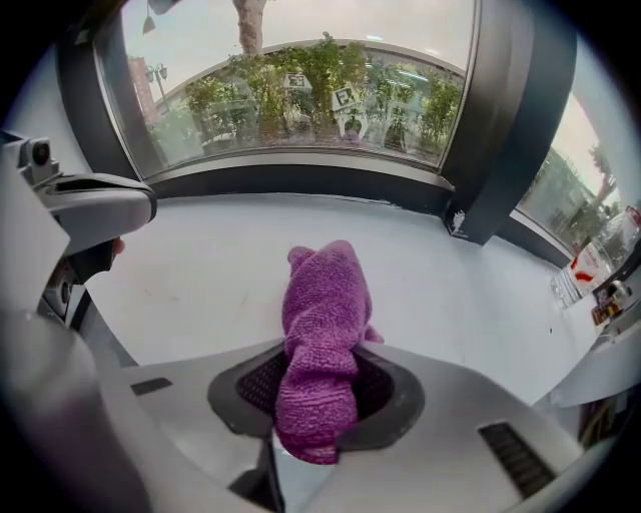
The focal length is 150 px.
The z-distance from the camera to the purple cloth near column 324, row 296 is 8.2 centimetres.
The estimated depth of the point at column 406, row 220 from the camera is 20.1 centimetres.
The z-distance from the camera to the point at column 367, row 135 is 21.3 centimetres.
